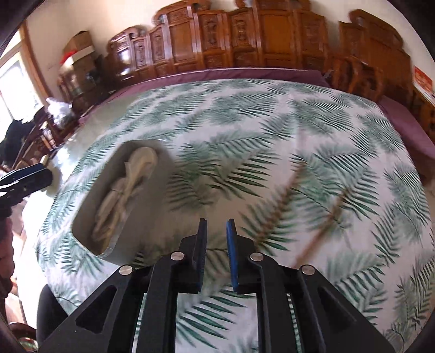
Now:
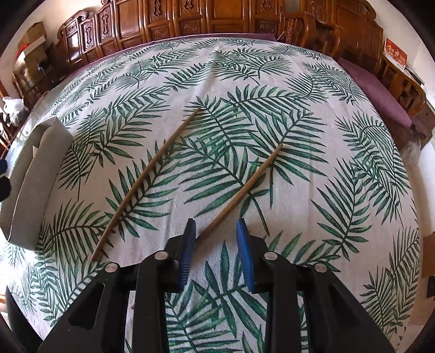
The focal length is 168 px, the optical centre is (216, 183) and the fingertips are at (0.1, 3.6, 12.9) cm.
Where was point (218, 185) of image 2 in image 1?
[324, 221]
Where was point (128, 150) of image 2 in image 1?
[252, 189]
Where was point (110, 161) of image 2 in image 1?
[237, 196]
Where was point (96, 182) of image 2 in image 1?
[225, 212]
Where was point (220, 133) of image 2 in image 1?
[319, 184]
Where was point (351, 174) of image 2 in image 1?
[392, 213]
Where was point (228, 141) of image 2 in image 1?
[326, 191]
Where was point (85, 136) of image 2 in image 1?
[195, 167]
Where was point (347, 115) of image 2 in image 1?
[391, 167]
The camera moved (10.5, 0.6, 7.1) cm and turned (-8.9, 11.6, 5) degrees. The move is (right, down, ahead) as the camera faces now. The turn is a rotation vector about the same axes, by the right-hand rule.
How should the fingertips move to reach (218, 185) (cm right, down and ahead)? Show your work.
In image 1: (324, 221)
Lens distortion: too large to triangulate
Estimated depth ≈ 14.7 cm
Right of the camera = (x - centre x) × depth / focal length = (218 - 216) × 14.7 / 168 = 0.2 cm
Down from the camera = (y - centre y) × depth / focal length = (185 - 183) × 14.7 / 168 = 0.2 cm
From the fingertips = (right, down, depth) - fingertips = (0.2, 0.2, 14.7) - (0.1, 3.6, 12.9) = (0.1, -3.4, 1.8) cm
Would closing now pinch that exact spot? no
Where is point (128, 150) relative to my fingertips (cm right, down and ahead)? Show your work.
In image 1: (252, 189)
Lens distortion: too large to triangulate
Estimated depth ≈ 17.2 cm
Right of the camera ≈ -10.2 cm
Down from the camera ≈ -3.8 cm
From the fingertips = (right, down, depth) - fingertips = (-10.2, -3.8, 17.2) - (0.1, 3.6, 12.9) = (-10.3, -7.4, 4.3) cm
Would closing now pinch that exact spot? no
